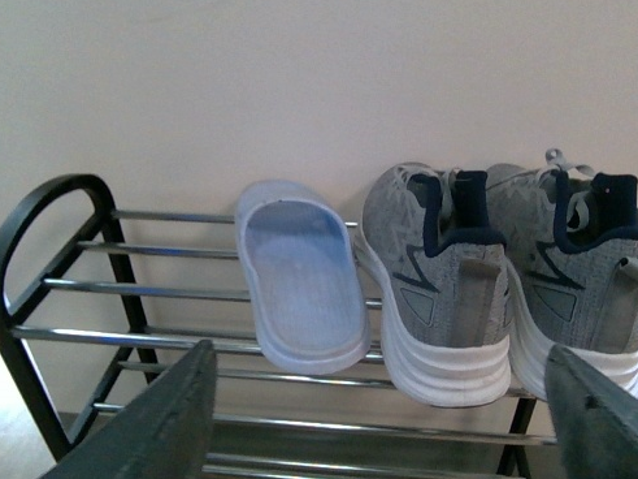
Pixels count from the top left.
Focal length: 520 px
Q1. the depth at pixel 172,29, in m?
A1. That's 0.476 meters.

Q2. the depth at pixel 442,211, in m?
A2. That's 0.372 meters.

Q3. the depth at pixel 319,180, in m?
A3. That's 0.545 meters.

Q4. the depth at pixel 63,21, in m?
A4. That's 0.482 meters.

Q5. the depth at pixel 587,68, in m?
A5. That's 0.459 meters.

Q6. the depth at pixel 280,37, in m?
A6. That's 0.471 meters.

